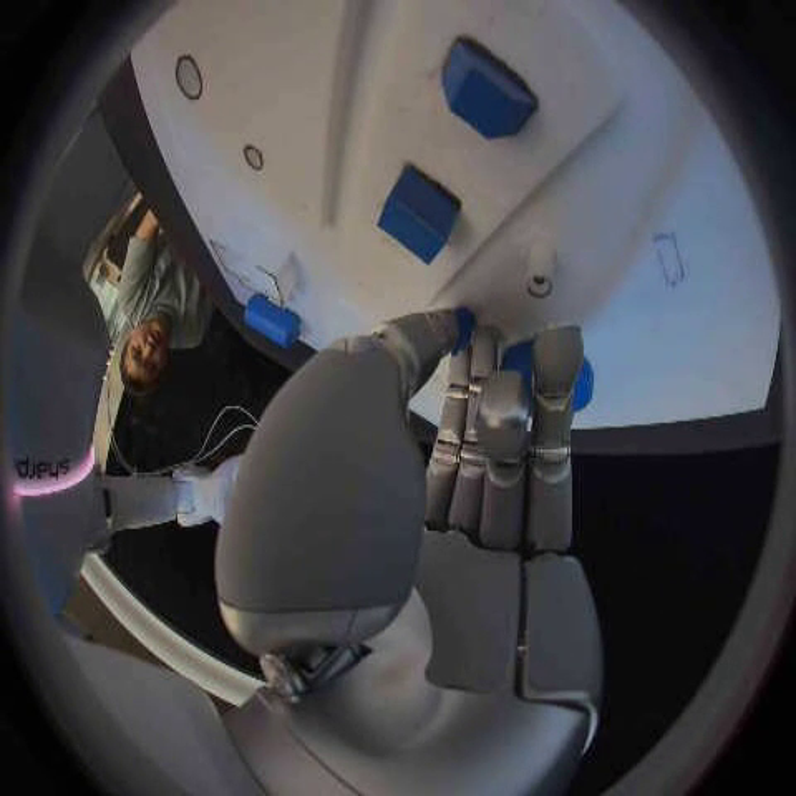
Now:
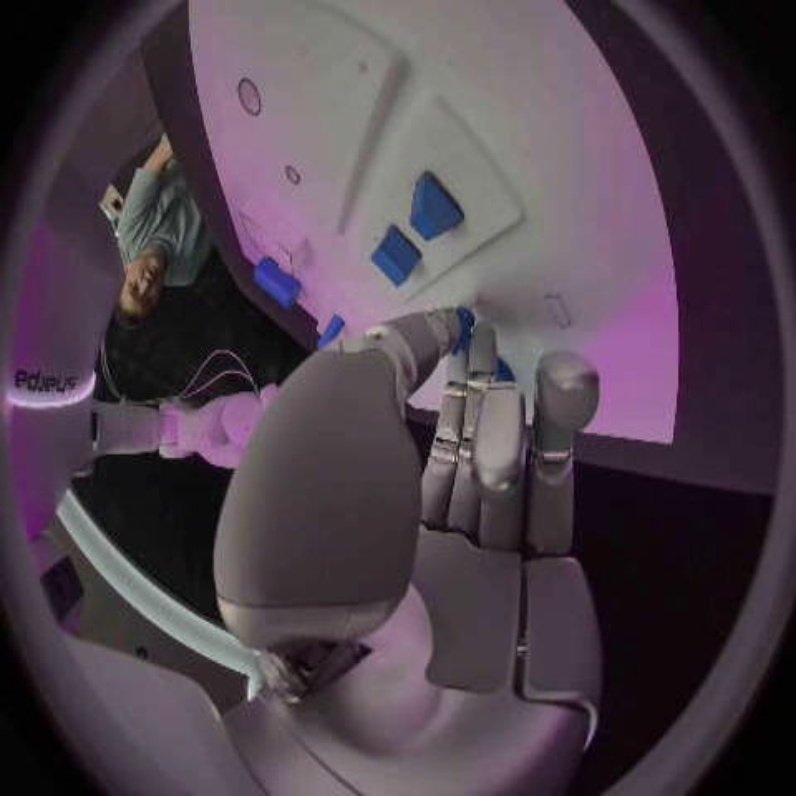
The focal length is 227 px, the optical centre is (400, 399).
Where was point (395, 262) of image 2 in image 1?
[423, 216]
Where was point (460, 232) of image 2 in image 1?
[530, 136]
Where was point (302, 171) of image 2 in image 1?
[263, 145]
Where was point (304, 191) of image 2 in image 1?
[271, 175]
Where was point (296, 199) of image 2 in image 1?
[265, 194]
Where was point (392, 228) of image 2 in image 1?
[407, 169]
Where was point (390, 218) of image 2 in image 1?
[403, 154]
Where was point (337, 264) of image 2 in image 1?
[334, 273]
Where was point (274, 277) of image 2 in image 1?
[265, 313]
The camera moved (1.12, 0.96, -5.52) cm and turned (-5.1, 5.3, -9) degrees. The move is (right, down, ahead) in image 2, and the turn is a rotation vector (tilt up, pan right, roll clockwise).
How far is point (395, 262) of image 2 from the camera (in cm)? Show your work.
In image 1: (423, 216)
Lens distortion: too large to triangulate
Estimated depth: about 11.0 cm
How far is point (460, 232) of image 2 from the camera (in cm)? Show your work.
In image 1: (530, 136)
Lens distortion: too large to triangulate
Estimated depth: about 9.2 cm
